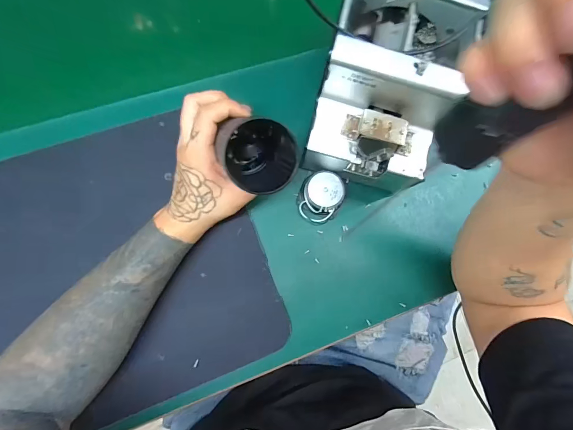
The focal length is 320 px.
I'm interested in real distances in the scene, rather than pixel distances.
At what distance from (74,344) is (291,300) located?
0.202 meters

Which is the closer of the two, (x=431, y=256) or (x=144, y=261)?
(x=144, y=261)

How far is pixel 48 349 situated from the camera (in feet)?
0.948

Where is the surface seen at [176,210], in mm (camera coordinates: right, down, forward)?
(-105, -4, 325)

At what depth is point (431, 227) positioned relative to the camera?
1.276ft

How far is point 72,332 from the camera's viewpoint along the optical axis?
11.58 inches

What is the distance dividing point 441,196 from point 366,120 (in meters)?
0.164

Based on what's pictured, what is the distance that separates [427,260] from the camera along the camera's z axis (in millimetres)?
385

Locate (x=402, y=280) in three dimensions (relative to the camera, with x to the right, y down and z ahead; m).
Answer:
(0.144, 0.081, 0.382)

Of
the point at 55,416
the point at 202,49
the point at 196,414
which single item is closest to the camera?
the point at 55,416

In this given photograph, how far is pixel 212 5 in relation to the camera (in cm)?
99.8

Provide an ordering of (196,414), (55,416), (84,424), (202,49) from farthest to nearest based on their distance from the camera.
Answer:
(202,49) > (196,414) > (84,424) > (55,416)

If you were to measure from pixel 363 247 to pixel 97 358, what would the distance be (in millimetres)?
290

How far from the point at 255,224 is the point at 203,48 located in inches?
34.49

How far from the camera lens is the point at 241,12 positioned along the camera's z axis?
3.392 feet

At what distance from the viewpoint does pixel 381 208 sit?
39.2 centimetres

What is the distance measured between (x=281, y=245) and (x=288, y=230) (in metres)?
0.019

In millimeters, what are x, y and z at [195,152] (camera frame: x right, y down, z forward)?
(-80, -56, 297)

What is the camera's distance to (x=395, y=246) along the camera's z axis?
389 millimetres

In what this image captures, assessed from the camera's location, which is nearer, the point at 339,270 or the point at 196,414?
the point at 339,270

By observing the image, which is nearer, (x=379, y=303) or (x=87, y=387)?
(x=87, y=387)

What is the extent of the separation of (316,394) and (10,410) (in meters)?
0.278

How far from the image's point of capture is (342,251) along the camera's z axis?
383mm
